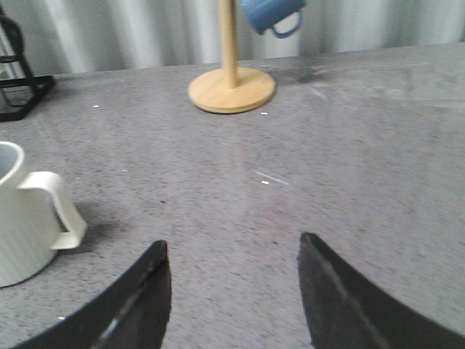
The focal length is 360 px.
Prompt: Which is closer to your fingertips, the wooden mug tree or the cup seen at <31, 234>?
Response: The cup

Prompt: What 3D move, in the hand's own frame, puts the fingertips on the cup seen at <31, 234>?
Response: 16 cm to the left, 8 cm down and 15 cm forward

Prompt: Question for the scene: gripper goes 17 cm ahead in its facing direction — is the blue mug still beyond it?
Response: Yes

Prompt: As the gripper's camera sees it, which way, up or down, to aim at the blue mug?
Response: Up

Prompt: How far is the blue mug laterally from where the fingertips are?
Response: 3 cm to the right

